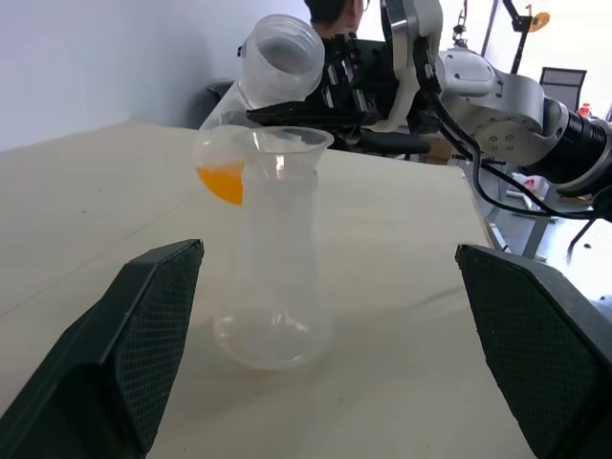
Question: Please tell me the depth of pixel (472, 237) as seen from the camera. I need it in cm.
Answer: Close to 47.9 cm.

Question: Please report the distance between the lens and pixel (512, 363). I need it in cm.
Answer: Somewhere near 7.5 cm.

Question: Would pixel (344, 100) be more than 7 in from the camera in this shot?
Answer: yes

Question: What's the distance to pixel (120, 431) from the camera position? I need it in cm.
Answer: 6.1 cm, roughly.

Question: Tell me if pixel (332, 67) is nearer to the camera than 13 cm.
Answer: no

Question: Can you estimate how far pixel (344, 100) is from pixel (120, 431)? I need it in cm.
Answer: Just about 22.4 cm.

